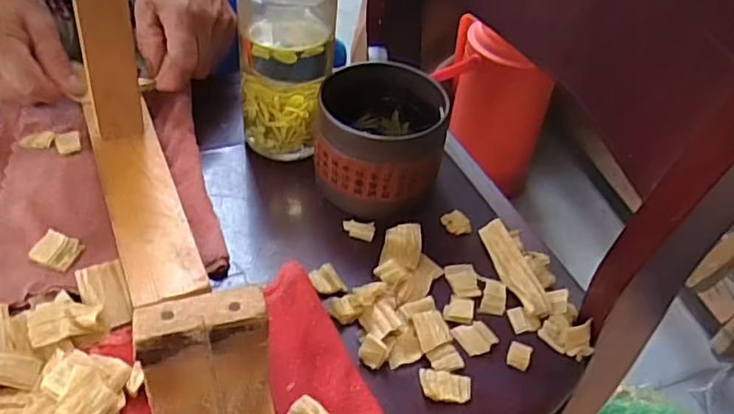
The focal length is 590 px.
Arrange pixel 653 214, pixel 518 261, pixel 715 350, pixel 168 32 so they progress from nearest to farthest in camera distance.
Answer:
1. pixel 653 214
2. pixel 518 261
3. pixel 168 32
4. pixel 715 350

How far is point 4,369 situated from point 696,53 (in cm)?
39.7

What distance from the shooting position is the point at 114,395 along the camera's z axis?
312 millimetres

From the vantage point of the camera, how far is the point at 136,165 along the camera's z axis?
43.0cm

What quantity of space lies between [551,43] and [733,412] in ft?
2.290

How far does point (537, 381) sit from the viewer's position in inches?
14.29

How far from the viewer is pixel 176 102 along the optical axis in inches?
19.78

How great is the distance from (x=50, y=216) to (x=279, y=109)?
177mm

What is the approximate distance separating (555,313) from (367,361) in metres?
0.130

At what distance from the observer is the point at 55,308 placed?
349mm

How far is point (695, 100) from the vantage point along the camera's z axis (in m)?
0.294

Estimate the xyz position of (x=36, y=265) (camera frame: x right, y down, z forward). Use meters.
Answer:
(-0.212, 0.037, 0.378)

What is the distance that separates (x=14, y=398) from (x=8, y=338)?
0.037m

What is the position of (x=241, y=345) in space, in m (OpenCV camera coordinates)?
(-0.061, 0.067, 0.284)

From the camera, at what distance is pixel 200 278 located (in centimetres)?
36.2

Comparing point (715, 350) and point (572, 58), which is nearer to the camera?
point (572, 58)

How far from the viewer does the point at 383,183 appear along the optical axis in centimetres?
41.4

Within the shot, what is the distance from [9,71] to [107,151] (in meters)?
0.101

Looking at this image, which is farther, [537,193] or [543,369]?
[537,193]

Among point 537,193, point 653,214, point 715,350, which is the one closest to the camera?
point 653,214

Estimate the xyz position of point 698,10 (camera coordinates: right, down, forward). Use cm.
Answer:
(16.8, -9.9, 29.9)

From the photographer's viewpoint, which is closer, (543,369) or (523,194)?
(543,369)

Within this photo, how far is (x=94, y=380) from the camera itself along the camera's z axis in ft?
1.023
